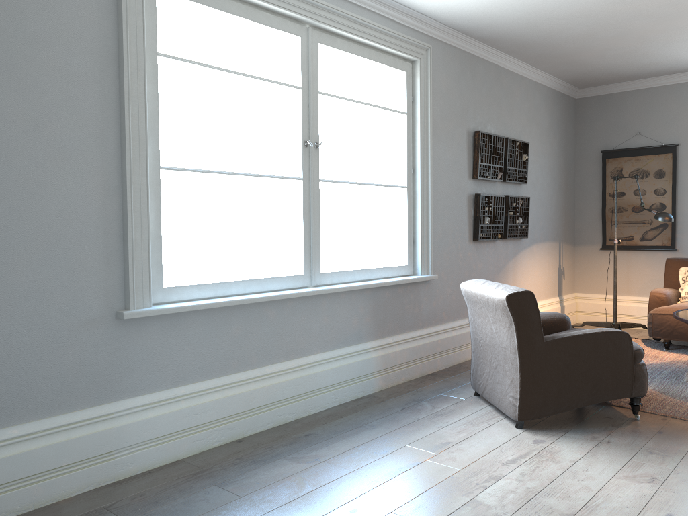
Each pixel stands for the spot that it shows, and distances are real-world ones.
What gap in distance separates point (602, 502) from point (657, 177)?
496 cm

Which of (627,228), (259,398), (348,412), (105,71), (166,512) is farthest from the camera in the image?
(627,228)

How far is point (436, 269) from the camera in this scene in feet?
15.8

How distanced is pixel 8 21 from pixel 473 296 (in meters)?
2.87

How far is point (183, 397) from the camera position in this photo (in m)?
3.01

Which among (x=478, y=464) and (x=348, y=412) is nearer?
(x=478, y=464)

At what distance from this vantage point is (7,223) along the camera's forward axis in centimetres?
240

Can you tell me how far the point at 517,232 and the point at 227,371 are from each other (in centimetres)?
355

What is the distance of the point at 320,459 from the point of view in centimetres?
296

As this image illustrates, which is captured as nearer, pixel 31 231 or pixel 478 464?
pixel 31 231

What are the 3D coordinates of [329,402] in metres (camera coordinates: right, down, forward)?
(-0.09, 0.95, 3.81)

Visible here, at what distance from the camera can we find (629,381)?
11.2 ft

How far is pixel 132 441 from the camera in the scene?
9.14 ft

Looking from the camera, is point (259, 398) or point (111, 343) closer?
point (111, 343)

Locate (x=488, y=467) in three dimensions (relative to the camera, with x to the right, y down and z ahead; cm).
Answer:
(69, 102, 283)

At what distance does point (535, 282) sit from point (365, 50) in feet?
10.8

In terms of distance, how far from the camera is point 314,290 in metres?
3.65

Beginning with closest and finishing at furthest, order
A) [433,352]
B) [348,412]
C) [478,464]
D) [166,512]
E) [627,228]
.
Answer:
1. [166,512]
2. [478,464]
3. [348,412]
4. [433,352]
5. [627,228]

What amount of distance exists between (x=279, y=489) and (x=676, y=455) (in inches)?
77.6

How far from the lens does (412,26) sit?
176 inches

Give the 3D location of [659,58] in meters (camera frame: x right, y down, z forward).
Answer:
(3.00, -1.87, 5.67)

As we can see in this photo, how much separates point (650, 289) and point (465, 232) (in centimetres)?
279

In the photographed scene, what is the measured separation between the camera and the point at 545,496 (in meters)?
2.53
